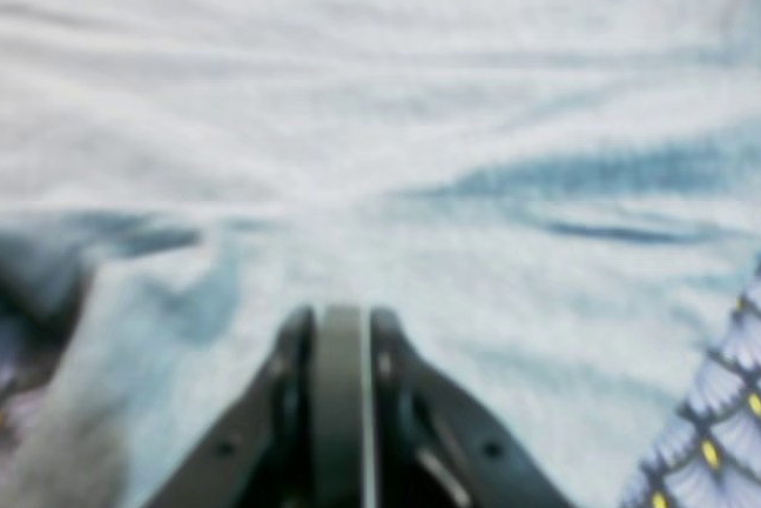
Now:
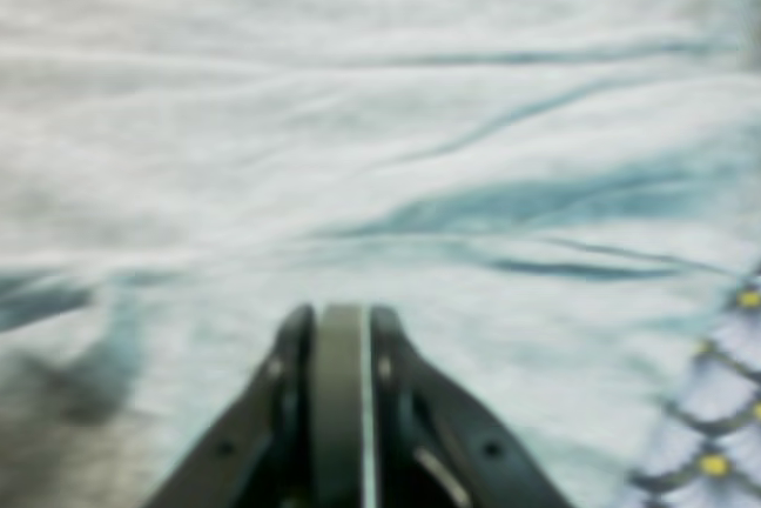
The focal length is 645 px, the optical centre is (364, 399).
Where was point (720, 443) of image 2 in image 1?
[758, 384]
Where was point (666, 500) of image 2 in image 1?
[711, 429]
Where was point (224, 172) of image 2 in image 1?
[309, 144]
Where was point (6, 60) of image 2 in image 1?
[116, 49]
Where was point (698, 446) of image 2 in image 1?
[738, 385]
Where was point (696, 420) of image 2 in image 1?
[736, 365]
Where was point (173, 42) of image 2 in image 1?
[261, 39]
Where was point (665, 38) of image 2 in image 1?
[694, 46]
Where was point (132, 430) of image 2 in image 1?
[234, 349]
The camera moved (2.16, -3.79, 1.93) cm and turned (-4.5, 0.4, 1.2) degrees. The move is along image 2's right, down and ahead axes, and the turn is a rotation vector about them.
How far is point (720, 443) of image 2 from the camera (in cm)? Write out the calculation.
In image 1: (758, 384)
Lens distortion: small
With the camera's turn undone = (758, 384) rotated by (4.5, -0.4, -1.2) degrees = (753, 325)
Shift in y = 325 - 443 = -118 px
Pixels from centre = 325 - 399 = -74 px
Depth = (focal length * move down - pixels from centre * move ahead) / shift = (645 * (-3.79) - (-74) * 1.93) / (-118) = (-2444.55 - (-142.82)) / (-118) = -2301.73 / (-118) = 19.5 cm
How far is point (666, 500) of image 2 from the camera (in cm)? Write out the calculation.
In image 1: (711, 429)
Lens distortion: small
With the camera's turn undone = (711, 429) rotated by (4.5, -0.4, -1.2) degrees = (705, 371)
Shift in y = 371 - 500 = -129 px
Pixels from centre = 371 - 399 = -28 px
Depth = (focal length * move down - pixels from centre * move ahead) / shift = (645 * (-3.79) - (-28) * 1.93) / (-129) = (-2444.55 - (-54.04)) / (-129) = -2390.51 / (-129) = 18.5 cm
